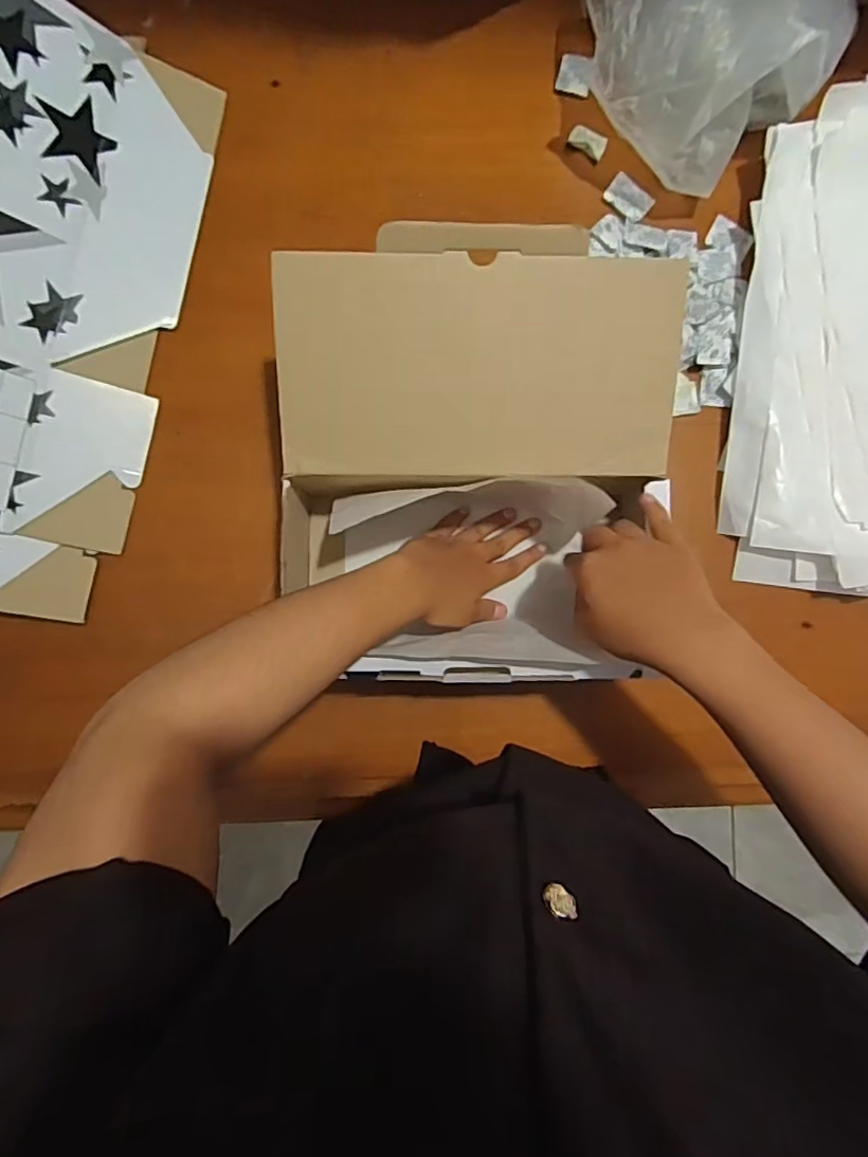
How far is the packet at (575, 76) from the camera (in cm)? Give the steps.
Edges: (573, 53), (573, 97)
Actual size ≈ 4.0 cm
Apparent size = 97 - 53 = 44 px
Focal length ≈ 610 px
Distance = focal length · actual size / apparent size = 610 · 4.0 / 44 = 55.5 cm
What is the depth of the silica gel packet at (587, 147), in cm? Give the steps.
Edges: (568, 133), (604, 153)
Actual size ≈ 3.7 cm
Apparent size = √((604 - 568)² + (153 - 133)²) = 41 px
Distance = focal length · actual size / apparent size = 610 · 3.7 / 41 = 55.0 cm
